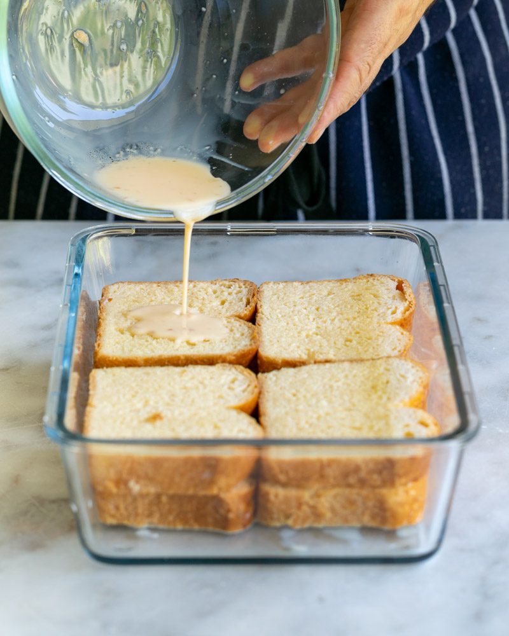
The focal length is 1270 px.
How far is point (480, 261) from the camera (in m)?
0.93
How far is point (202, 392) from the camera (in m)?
0.70
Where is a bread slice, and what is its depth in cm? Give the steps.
Pixel: (346, 417)
Endpoints: (263, 428), (431, 417)
Size in pixels = √((431 − 263)² + (428 − 417)²) = 168 px
Real size ≈ 9.0 cm
Depth = focal length × real size ÷ size in pixels = 1270 × 9.0 ÷ 168 = 68.0 cm
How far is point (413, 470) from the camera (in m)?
0.63
